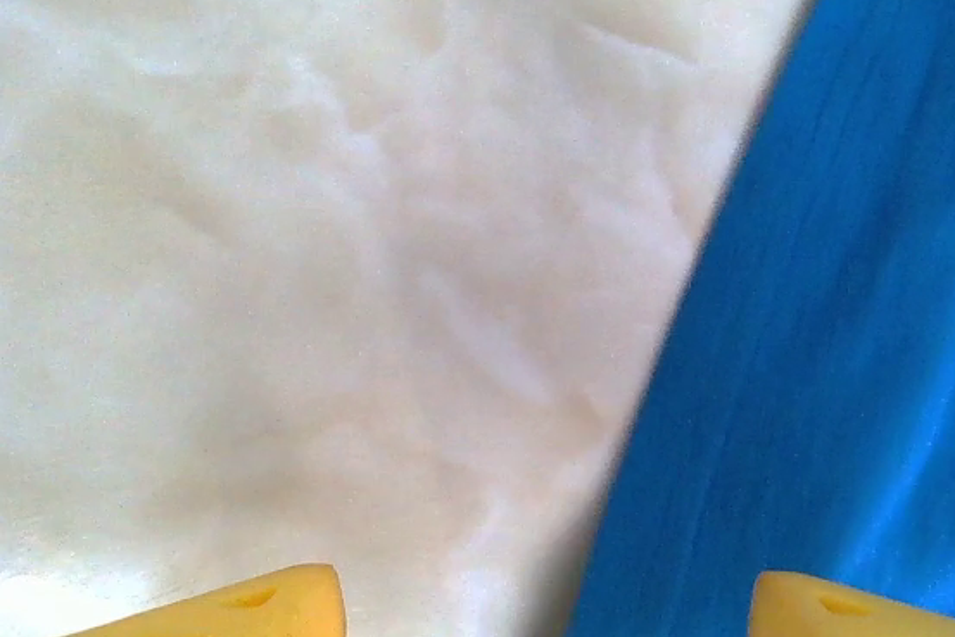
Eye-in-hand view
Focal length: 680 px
The sideways and vertical offset from the gripper's axis to the blue cloth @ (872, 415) is seven centimetres to the right and zero centimetres up.
Depth-wise, along the approach, the blue cloth lies in front of the fingers by five centimetres.
